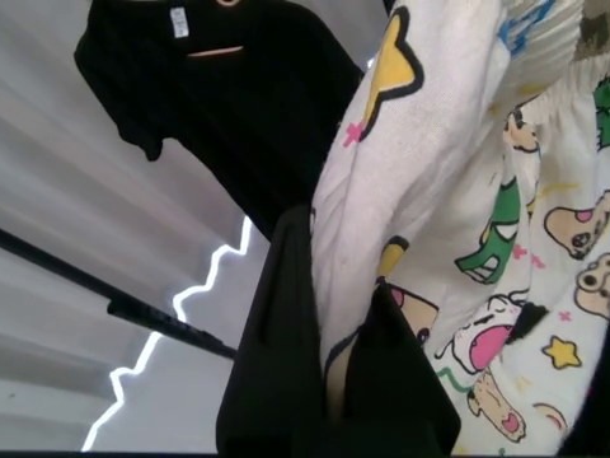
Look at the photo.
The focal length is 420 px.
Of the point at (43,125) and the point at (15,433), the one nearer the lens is the point at (43,125).
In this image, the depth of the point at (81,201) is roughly 99.8 cm.
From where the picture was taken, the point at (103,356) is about 122.6 cm away.
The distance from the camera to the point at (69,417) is 120.7 cm.
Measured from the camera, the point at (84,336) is 115.1 cm away.
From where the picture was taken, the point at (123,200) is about 107.7 cm away.
